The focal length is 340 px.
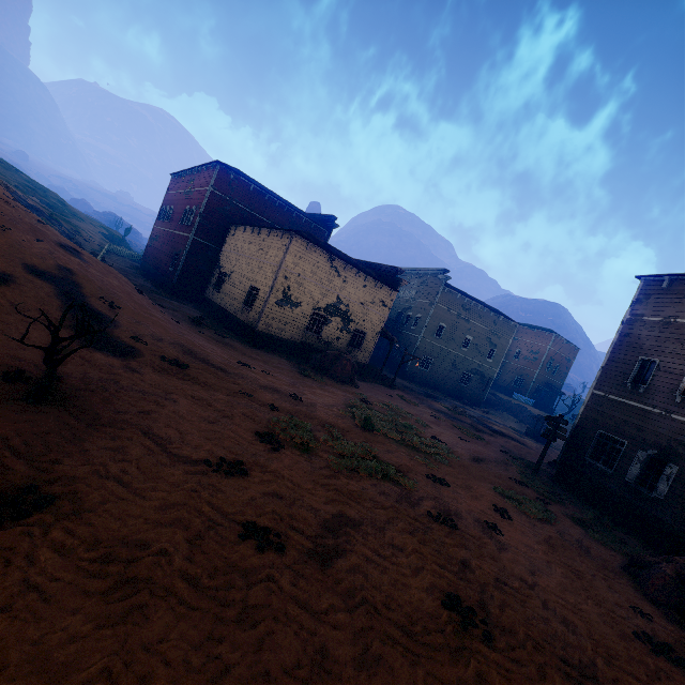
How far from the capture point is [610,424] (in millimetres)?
15797

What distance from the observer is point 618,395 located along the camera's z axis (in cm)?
1599

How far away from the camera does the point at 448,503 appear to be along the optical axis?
30.2 feet

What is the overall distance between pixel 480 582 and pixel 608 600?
3791mm

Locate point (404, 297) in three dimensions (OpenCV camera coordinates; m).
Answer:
(7.83, -5.79, 43.56)

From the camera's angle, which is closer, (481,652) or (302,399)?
(481,652)

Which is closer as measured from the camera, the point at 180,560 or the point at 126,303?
the point at 180,560

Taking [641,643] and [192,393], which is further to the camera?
[192,393]

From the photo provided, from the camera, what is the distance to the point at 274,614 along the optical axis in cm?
403

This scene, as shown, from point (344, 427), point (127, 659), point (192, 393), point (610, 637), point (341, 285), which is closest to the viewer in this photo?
point (127, 659)

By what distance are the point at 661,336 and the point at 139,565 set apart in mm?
20116

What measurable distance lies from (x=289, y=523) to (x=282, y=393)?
752cm

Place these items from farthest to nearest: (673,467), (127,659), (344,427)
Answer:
(673,467) > (344,427) > (127,659)

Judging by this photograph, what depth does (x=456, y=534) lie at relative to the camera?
768 cm

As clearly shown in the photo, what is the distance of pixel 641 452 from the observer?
46.5 feet

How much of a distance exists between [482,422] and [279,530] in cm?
2687

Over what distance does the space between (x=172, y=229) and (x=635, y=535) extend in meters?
37.7

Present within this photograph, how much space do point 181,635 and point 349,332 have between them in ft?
71.4

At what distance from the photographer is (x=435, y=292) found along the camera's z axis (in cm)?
3775

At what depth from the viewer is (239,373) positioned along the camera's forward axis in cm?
1322

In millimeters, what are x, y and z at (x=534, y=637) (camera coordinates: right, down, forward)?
(3022, 4638, 5387)

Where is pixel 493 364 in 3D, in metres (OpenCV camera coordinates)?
(18.30, 2.65, 41.38)

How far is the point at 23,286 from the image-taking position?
10.4 metres
